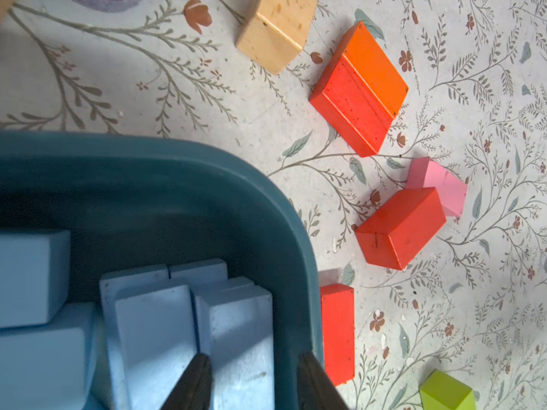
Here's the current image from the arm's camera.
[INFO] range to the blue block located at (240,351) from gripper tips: 0.9 cm.
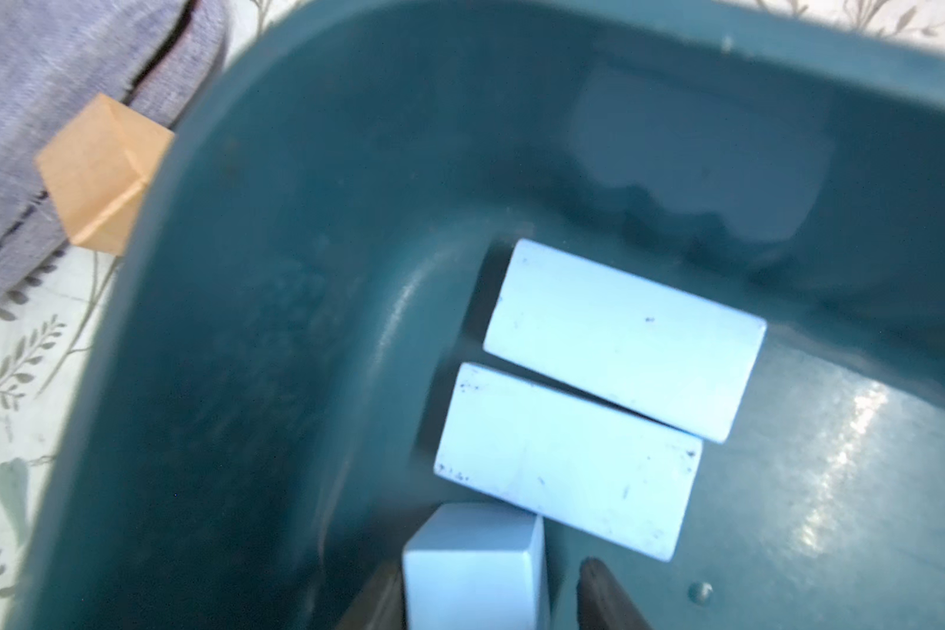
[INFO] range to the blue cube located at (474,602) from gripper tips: 1.9 cm.
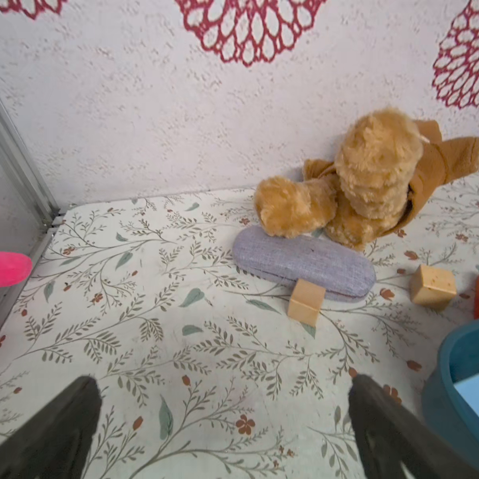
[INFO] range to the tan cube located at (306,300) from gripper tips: 17.8 cm.
